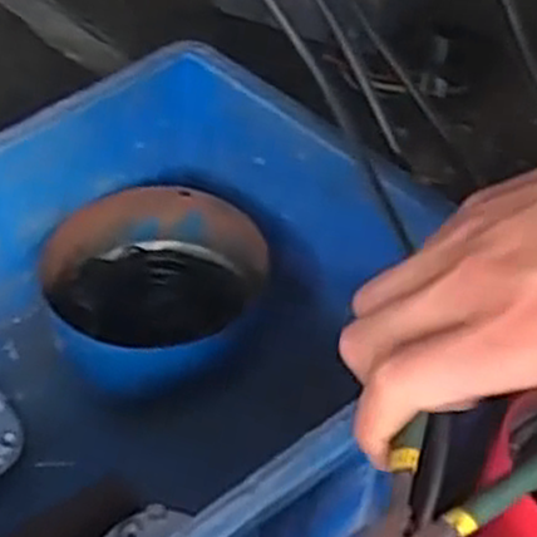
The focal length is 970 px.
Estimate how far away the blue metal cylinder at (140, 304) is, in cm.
63.6
